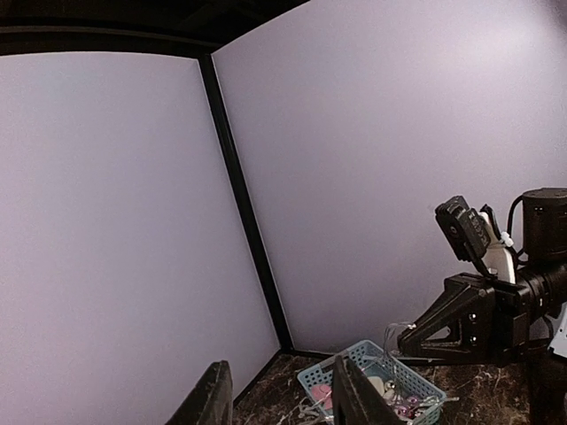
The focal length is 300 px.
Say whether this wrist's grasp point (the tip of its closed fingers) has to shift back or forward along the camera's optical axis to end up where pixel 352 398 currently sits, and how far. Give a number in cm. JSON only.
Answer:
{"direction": "back", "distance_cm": 2.5}

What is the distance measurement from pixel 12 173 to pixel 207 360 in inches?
24.02

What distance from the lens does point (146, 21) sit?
2.248 m

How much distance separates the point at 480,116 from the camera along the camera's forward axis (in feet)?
1.659

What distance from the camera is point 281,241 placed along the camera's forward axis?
86.5cm

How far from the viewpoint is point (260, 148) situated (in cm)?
81.3

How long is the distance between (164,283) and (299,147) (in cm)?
46.1

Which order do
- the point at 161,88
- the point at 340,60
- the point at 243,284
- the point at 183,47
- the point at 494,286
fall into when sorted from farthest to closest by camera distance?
the point at 183,47 → the point at 243,284 → the point at 161,88 → the point at 340,60 → the point at 494,286

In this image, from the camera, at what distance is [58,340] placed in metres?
0.414

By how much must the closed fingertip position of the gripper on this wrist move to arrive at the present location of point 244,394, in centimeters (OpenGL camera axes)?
(-8.8, -44.4, -64.1)

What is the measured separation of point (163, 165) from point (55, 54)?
0.362 metres

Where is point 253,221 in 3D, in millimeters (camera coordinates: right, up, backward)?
(-65, -23, -883)

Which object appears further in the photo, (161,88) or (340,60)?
(161,88)

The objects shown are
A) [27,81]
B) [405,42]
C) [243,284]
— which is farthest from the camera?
[243,284]

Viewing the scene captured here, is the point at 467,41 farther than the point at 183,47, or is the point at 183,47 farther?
the point at 183,47

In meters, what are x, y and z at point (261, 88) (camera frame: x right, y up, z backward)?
(-0.038, 0.329, -0.755)

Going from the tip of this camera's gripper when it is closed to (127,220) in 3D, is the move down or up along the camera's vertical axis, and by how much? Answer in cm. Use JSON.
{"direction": "up", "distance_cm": 4.1}

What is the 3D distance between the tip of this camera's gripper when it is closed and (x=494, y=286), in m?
0.220

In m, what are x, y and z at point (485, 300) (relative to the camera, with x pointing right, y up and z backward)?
(0.170, -0.070, -0.198)

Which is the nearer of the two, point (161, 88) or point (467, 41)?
point (467, 41)

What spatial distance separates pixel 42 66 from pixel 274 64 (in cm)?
54.7

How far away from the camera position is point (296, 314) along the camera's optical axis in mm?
918

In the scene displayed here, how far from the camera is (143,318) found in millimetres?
574

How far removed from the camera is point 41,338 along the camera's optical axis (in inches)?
15.22

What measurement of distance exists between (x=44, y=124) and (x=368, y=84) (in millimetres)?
673

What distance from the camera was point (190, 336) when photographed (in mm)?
669

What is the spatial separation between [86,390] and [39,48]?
2.482 m
